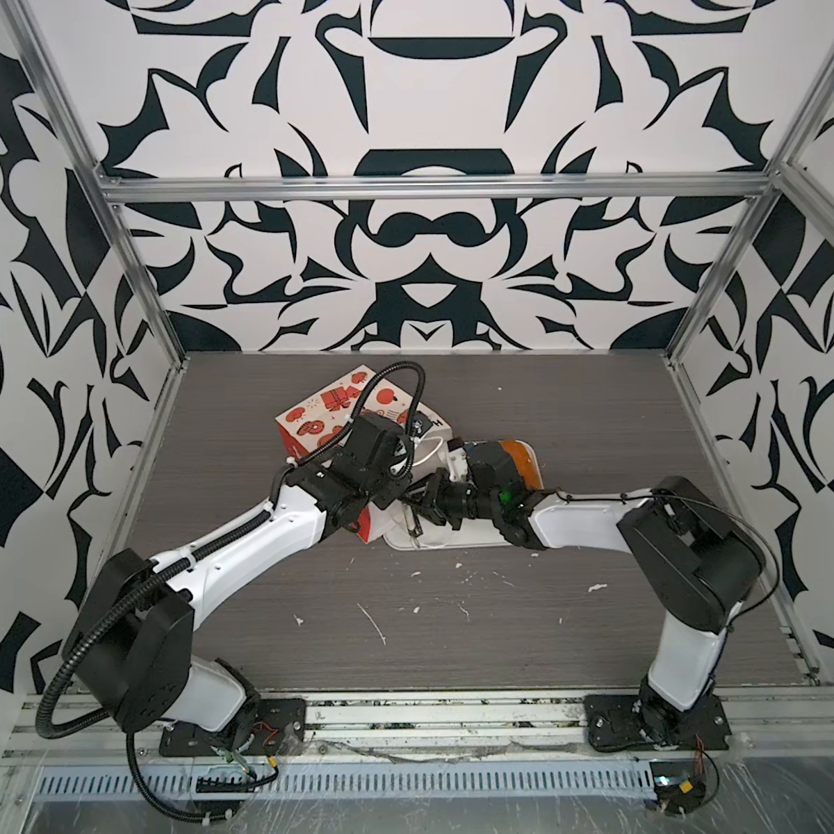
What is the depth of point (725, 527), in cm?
52.1
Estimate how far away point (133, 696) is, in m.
0.420
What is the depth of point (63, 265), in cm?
88.2
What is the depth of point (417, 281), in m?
1.114
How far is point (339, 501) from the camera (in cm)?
59.4
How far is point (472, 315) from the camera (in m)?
1.196
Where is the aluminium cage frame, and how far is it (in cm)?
(768, 182), 93.4 cm
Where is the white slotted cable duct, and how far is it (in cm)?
(347, 778), 71.4 cm
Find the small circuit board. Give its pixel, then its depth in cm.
(674, 782), 71.9 cm
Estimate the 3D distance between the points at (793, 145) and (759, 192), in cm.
8.8
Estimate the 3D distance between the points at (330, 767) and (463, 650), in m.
0.247
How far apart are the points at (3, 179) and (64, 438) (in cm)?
39.8
